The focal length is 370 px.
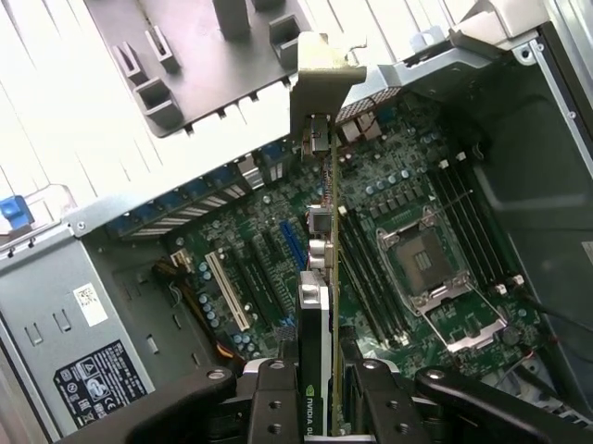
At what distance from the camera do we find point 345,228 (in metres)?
0.384

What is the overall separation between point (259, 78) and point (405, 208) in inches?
8.38

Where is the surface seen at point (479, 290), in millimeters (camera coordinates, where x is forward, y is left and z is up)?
(388, -197, -69)

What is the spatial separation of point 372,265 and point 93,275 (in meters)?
0.260

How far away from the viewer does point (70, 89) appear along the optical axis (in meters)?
0.400

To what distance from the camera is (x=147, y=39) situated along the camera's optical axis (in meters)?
0.395

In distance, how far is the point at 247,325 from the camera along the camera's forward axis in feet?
1.206

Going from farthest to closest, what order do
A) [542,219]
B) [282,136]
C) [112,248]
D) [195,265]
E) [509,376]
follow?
1. [509,376]
2. [195,265]
3. [542,219]
4. [112,248]
5. [282,136]

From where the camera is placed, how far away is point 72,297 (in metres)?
0.234

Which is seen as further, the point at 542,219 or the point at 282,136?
the point at 542,219

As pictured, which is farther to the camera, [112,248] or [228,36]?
[228,36]

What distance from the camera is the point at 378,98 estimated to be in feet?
1.068

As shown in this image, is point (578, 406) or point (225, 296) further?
point (578, 406)

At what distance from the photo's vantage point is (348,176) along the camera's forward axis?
1.267ft

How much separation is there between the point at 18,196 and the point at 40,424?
14.9 centimetres

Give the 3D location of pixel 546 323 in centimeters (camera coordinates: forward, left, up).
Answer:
(38.9, -27.0, -10.4)

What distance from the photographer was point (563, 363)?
39.5 centimetres

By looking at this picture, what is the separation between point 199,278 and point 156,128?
170 millimetres

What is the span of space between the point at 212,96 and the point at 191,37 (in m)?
0.070

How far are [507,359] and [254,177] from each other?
33.6cm

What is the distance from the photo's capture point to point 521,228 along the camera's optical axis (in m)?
0.362

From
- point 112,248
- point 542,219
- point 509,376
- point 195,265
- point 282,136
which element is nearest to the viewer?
point 282,136

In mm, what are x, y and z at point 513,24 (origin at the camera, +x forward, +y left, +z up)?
(239, -145, 134)
